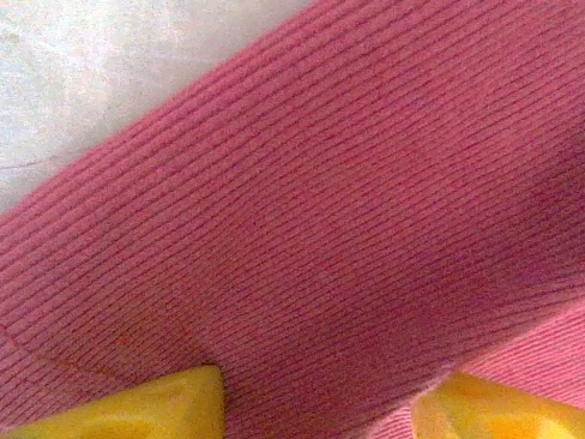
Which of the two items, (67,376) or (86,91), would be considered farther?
(67,376)

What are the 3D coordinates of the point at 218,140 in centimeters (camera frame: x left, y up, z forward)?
(1.1, 1.1, 6.8)

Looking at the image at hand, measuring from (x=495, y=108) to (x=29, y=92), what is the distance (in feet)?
0.221

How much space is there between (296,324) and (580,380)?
0.236ft

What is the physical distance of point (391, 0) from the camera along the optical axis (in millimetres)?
61

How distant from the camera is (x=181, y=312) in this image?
8.3 cm

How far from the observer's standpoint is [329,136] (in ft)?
0.227

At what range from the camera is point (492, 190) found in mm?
76

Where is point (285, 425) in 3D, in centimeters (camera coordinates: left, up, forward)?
(0.1, -4.0, 9.1)

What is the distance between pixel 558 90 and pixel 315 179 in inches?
1.55

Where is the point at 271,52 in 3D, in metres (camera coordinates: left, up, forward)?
(0.003, 0.023, 0.064)

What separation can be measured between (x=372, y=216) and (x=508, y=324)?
1.23 inches

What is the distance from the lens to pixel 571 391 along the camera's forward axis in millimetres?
107

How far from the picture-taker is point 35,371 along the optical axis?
85 millimetres

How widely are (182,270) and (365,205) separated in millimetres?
32

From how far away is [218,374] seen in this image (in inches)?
3.42

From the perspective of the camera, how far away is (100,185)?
71mm

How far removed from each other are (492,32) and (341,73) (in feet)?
0.071

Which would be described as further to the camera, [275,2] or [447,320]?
[447,320]

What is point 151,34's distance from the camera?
0.206 ft
